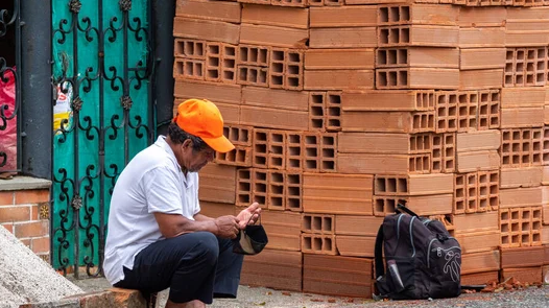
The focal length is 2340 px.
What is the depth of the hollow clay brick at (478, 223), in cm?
1801.9
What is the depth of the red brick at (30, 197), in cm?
1746.8
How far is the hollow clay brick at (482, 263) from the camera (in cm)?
1808.8
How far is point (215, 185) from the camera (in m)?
18.308
